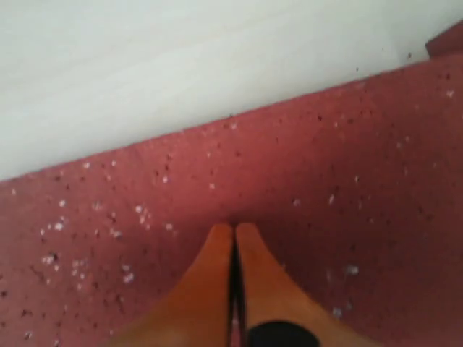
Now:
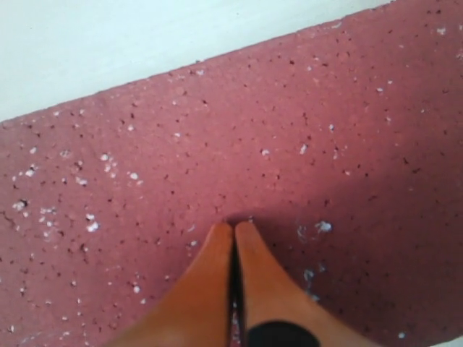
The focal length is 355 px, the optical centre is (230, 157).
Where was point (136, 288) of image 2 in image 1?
out of view
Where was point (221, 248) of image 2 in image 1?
on the gripper
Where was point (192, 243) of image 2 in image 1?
out of view
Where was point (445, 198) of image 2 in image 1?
out of view
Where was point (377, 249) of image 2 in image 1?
out of view
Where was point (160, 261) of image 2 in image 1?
out of view
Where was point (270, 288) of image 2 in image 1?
on the gripper
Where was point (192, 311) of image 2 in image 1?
on the gripper
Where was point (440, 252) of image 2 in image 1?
out of view
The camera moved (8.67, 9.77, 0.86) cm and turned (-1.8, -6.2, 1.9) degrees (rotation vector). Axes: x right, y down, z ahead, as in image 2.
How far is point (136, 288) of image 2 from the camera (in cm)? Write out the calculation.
In image 1: out of view, so can't triangulate
Depth by eye ≈ 12.0 cm
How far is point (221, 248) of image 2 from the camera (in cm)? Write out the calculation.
In image 1: it moves with the camera, so can't triangulate
Depth by eye ≈ 9.7 cm
